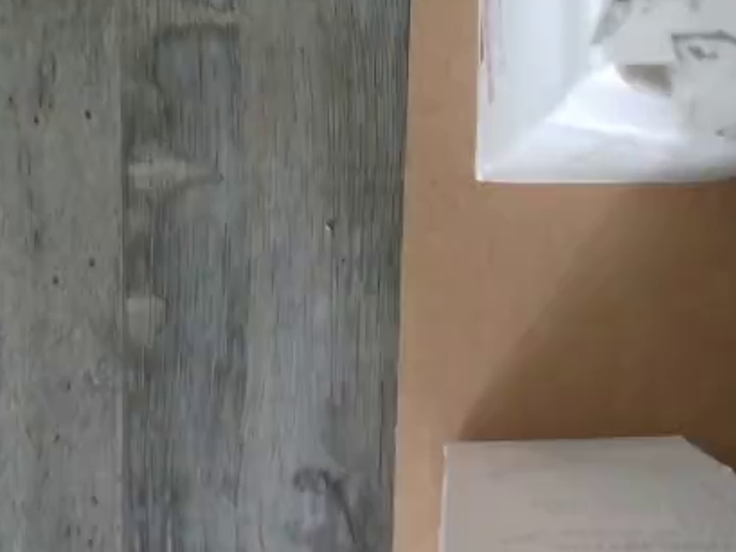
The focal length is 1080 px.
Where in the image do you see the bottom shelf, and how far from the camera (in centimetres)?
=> I don't see the bottom shelf anywhere in the frame.
